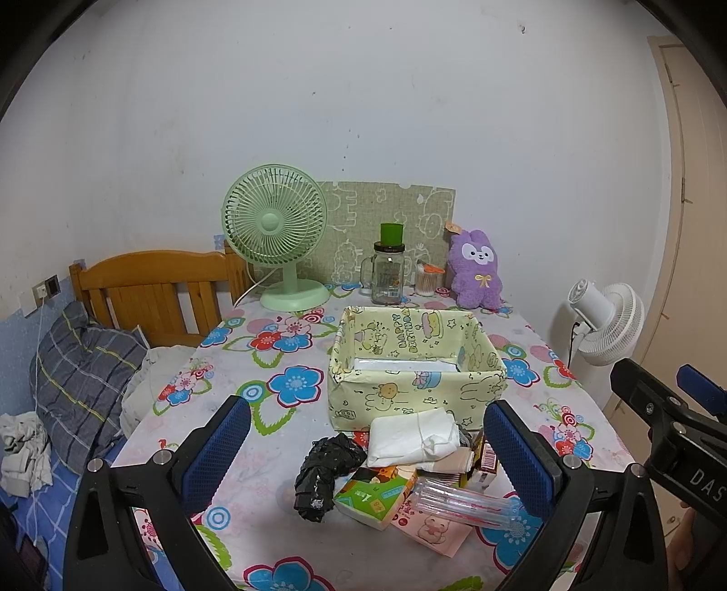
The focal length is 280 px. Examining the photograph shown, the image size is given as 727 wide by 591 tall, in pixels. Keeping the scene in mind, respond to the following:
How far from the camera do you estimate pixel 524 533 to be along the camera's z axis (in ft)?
0.593

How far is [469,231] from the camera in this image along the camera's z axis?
0.711 meters

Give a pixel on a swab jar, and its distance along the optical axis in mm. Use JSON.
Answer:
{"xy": [426, 279], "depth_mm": 692}

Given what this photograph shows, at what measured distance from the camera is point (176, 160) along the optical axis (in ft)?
1.926

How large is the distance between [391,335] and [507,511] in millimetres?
292

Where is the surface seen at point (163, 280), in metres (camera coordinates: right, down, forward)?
(-0.658, -0.121, 0.727)

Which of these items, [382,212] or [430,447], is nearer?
[430,447]

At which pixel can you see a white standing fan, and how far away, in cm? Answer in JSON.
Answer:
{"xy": [604, 322], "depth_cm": 62.0}

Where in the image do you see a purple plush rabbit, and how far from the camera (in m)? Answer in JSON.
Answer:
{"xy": [477, 268], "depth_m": 0.637}

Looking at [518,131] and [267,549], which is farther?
[518,131]

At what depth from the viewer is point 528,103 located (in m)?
0.525

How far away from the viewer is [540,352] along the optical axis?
479mm

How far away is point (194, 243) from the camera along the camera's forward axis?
706 mm

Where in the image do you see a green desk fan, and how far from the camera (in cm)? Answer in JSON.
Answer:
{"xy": [275, 237], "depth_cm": 49.7}

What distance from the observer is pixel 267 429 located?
0.313 metres

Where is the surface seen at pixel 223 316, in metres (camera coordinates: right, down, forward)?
(-0.456, -0.004, 0.813)

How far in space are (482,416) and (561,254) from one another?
2.383 ft

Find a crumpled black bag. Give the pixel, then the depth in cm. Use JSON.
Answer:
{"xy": [325, 473], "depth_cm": 23.0}

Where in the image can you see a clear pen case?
[463, 499]

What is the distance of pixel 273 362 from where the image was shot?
44.1 centimetres

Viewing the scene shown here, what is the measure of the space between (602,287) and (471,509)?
1027mm

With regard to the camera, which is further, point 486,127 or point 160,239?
point 160,239

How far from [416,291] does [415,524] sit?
0.594 meters
